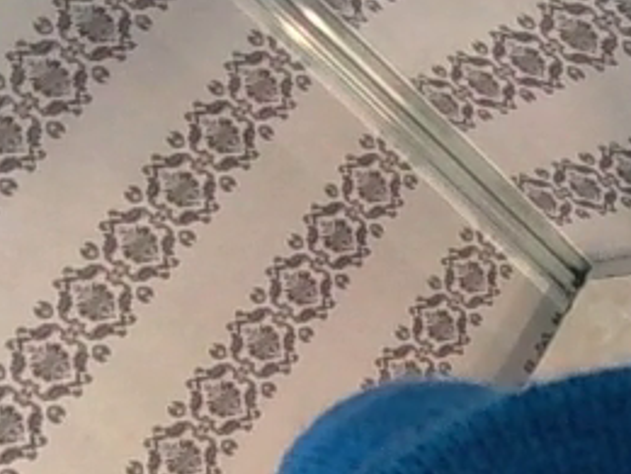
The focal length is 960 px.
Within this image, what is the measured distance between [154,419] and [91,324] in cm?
9.3

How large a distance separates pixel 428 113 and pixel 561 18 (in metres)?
0.20

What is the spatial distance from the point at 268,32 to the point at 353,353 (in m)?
0.29

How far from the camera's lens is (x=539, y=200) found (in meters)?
0.90

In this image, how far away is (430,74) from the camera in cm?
84.6

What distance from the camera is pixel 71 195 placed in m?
0.77

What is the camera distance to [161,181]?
0.80m

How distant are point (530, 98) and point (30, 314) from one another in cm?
43.5

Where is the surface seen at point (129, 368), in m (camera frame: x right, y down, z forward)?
(-0.151, 0.107, 0.773)

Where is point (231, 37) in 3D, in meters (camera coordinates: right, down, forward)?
(-0.071, -0.169, 0.845)

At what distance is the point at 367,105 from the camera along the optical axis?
0.88 metres

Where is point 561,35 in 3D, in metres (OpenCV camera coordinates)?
(0.181, -0.146, 0.717)

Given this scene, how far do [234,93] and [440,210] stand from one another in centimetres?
22.4

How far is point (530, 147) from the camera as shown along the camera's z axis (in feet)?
2.77

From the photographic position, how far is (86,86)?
788mm

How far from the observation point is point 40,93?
772mm

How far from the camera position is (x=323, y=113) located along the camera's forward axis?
87.3 centimetres
